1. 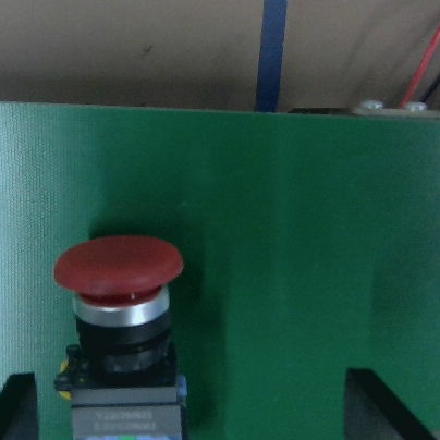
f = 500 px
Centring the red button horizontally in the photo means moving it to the right.
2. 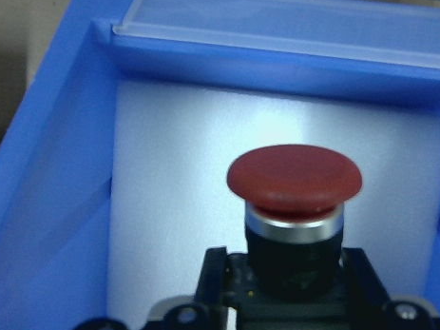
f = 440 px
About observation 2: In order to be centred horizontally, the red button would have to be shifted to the left.
